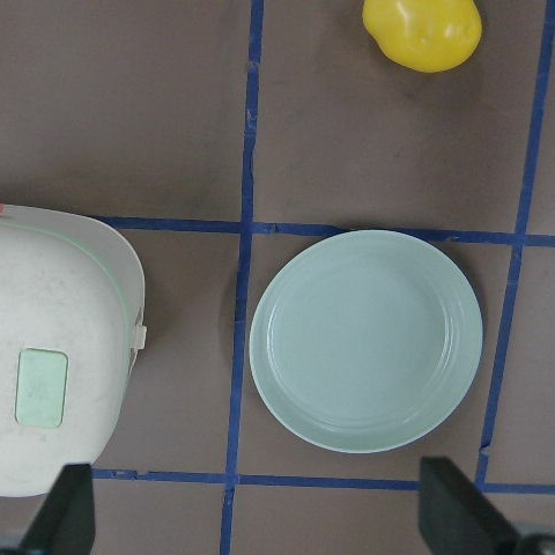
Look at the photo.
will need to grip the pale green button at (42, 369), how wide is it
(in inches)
1.0in

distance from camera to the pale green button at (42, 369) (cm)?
29.7cm

